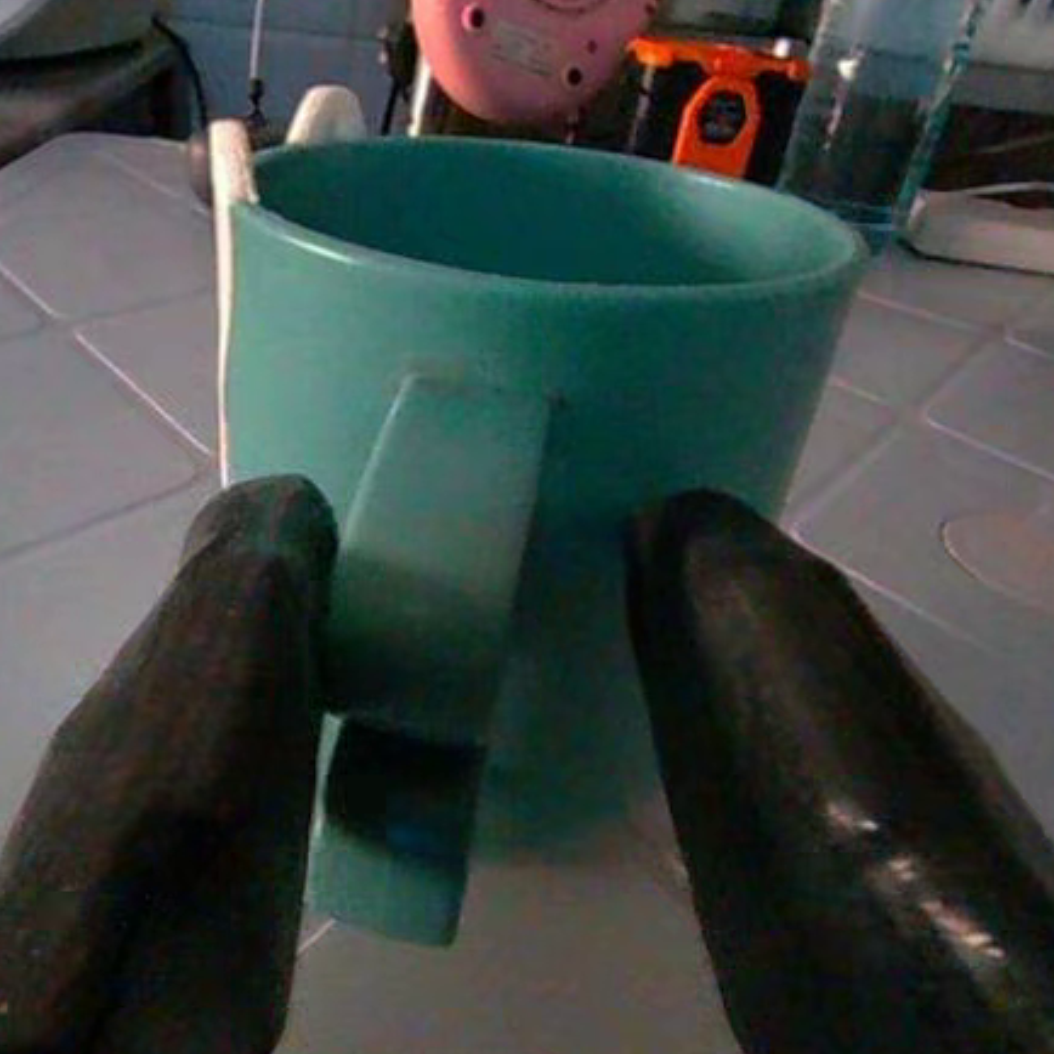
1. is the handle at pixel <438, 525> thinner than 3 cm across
Yes.
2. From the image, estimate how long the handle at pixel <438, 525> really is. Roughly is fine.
Roughly 5 cm.
